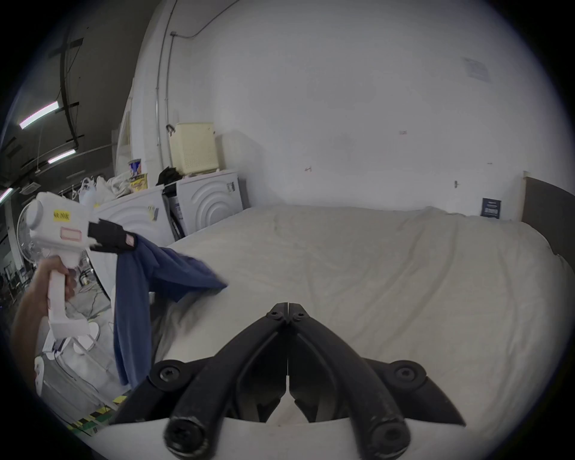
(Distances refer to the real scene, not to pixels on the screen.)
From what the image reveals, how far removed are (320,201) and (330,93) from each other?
0.757 metres

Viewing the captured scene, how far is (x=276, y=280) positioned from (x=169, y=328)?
29.8 centimetres

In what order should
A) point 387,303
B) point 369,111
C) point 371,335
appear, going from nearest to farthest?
point 371,335 → point 387,303 → point 369,111

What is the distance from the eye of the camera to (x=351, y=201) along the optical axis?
1.062 metres

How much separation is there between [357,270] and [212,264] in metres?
0.460

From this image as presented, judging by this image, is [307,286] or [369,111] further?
[369,111]

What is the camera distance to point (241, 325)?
303 millimetres

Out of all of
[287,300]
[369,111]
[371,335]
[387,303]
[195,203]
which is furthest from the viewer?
[195,203]

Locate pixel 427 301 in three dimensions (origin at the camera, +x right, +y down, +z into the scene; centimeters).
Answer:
(29.7, 15.1, 25.9)

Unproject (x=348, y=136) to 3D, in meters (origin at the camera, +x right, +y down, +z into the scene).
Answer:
(0.380, -0.582, 0.916)

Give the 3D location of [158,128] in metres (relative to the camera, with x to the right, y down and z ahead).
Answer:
(-1.445, -1.141, 1.315)

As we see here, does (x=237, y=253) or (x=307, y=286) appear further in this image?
(x=237, y=253)

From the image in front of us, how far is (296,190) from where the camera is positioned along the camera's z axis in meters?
1.259

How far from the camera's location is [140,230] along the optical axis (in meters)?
0.734

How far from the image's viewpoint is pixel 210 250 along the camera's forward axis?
2.156ft

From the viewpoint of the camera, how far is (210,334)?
282 millimetres

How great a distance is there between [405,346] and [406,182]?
0.938 metres

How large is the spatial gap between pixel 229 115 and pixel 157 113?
0.954m

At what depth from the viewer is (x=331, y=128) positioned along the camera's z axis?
0.952m

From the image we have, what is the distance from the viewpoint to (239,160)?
145.6cm

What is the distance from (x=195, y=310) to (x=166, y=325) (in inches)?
3.32

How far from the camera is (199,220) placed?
108.6 cm

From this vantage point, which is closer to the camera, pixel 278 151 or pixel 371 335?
pixel 371 335
